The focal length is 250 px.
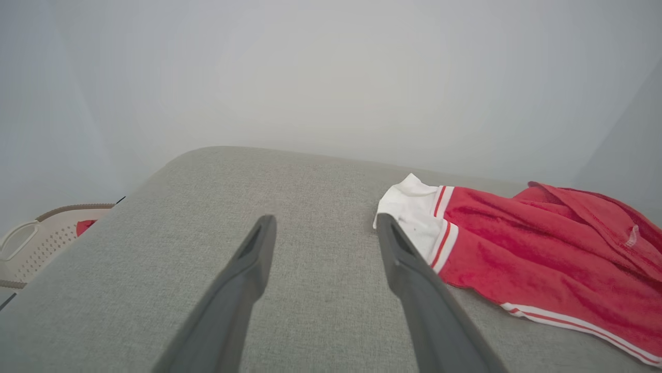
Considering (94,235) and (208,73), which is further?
(208,73)

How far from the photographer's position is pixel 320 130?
2.067 feet

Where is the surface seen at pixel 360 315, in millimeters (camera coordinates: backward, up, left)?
(-229, -124, -29)

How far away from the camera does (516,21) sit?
494 millimetres

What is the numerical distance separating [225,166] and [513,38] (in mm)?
625

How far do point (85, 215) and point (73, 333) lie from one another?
57.0cm

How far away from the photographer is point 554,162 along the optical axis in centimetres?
67.2

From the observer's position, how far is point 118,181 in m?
0.76

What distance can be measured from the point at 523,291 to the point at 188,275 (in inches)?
13.25

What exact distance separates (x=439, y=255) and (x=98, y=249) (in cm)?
38.1

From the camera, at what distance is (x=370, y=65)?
54.5 centimetres

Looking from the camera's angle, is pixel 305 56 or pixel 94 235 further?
pixel 305 56

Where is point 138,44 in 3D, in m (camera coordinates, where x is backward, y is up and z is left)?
(-0.538, 0.293, 0.414)

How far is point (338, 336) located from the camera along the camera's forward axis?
216 millimetres

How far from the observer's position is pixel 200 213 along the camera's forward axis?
324mm

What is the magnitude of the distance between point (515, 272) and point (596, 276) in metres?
0.08

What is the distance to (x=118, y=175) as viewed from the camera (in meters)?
0.75

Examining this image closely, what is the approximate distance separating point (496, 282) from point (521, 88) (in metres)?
0.52

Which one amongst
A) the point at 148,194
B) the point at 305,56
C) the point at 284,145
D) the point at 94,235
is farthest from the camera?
the point at 284,145

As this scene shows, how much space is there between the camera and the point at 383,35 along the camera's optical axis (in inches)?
20.24

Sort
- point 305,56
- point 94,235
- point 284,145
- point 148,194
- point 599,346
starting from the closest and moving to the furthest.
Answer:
point 599,346
point 94,235
point 148,194
point 305,56
point 284,145

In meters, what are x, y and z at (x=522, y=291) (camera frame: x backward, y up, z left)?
(-0.244, -0.113, -0.193)
